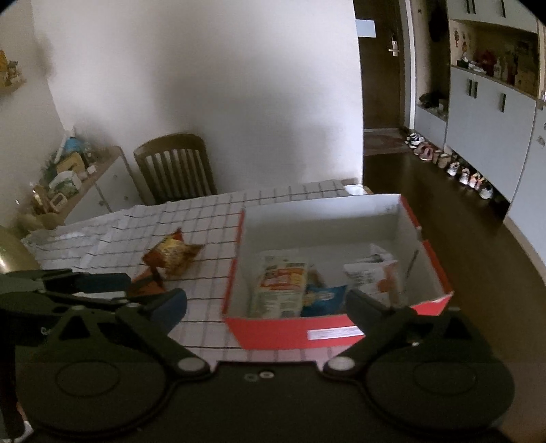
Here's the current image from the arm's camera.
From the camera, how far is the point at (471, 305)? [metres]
Close to 0.99 m.
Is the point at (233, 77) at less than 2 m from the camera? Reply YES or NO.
YES.
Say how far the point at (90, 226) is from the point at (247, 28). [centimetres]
roughly 101 cm
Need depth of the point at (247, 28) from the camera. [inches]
Maybe 33 in.
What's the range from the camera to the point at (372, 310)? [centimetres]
Depth: 10 cm.
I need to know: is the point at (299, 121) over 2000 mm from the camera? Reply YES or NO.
NO.
